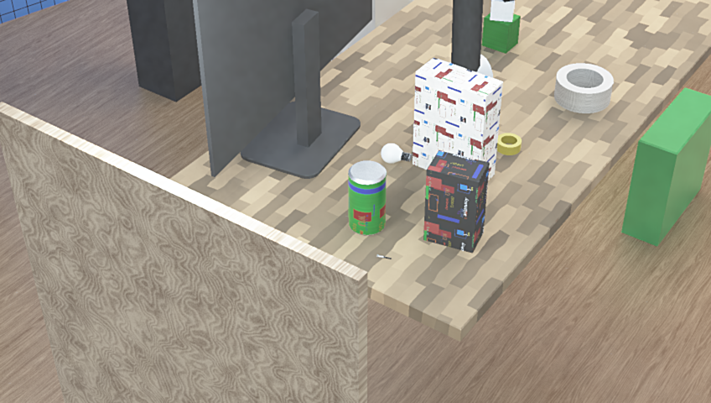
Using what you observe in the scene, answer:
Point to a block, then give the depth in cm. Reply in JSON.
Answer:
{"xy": [500, 34], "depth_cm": 244.6}

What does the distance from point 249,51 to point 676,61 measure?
1030 millimetres

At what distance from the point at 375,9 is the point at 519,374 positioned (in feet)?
3.43

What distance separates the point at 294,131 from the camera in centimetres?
221.9

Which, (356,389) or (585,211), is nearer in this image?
(356,389)

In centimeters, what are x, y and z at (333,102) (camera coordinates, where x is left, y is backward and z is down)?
(4.6, -231.7, -20.4)

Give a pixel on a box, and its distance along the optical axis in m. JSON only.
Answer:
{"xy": [455, 113], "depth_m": 2.015}

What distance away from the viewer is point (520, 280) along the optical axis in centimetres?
321.0

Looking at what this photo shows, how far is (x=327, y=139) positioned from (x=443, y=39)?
47.4cm

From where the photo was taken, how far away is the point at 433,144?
208.9 cm

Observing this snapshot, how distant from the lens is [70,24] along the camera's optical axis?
4.38m

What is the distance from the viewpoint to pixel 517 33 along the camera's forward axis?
8.128ft

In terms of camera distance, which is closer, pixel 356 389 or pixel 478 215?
pixel 356 389

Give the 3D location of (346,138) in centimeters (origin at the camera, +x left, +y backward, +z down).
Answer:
(1.7, -219.9, -12.3)

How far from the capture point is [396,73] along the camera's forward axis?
2.40 metres

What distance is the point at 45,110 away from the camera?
12.808 ft

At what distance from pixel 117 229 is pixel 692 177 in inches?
86.17

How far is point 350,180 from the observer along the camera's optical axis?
192.2 centimetres

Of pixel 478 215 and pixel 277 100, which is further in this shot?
pixel 277 100
